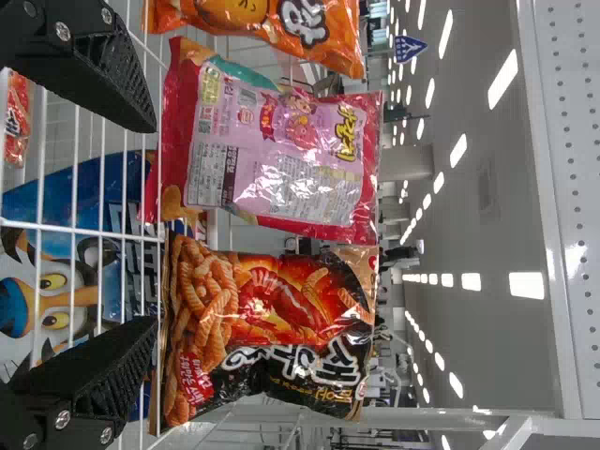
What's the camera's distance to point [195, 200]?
321 millimetres
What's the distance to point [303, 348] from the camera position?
335 millimetres
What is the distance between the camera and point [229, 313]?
313 millimetres
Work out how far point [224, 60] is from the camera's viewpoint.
355 millimetres
